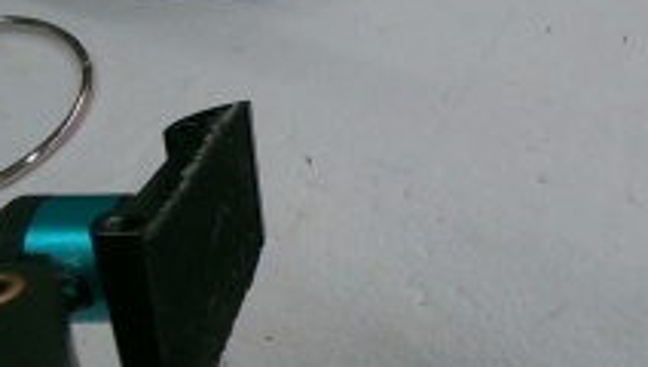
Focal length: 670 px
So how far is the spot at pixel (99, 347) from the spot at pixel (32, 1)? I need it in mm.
161 mm
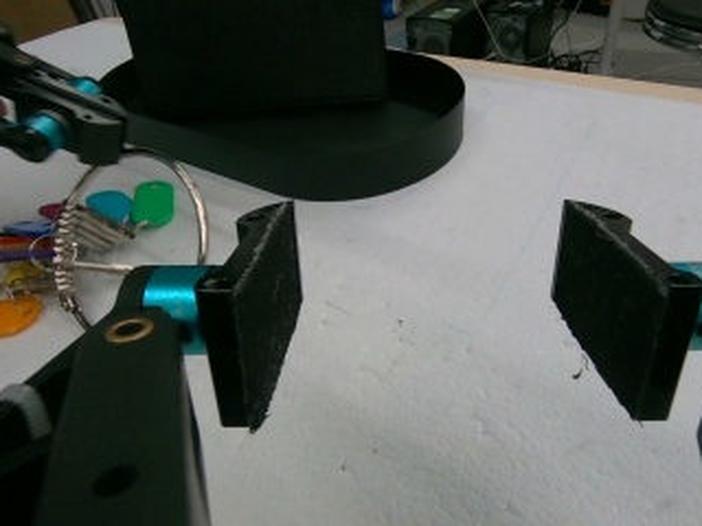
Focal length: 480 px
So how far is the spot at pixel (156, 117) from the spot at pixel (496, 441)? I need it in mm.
342 mm
